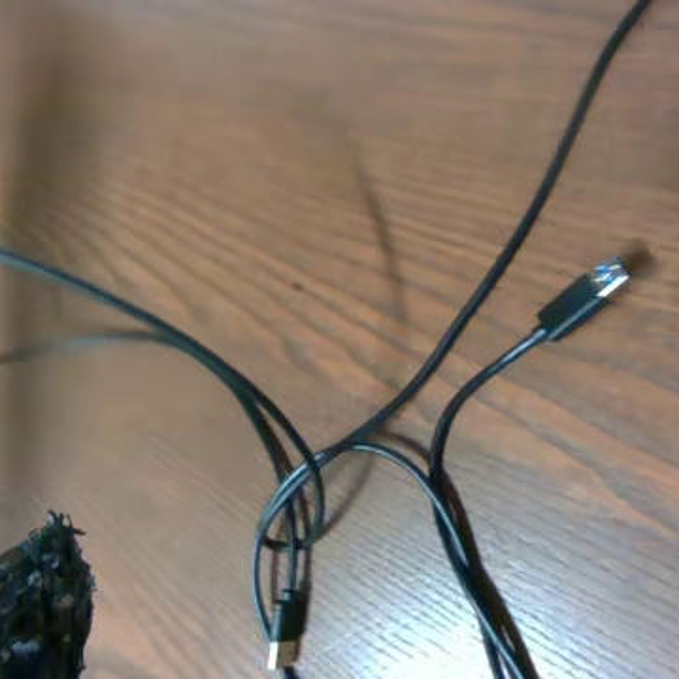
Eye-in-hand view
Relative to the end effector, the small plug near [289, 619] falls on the left.
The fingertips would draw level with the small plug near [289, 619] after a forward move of 0.138 m.
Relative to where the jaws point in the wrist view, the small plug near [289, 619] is 0.174 m down.
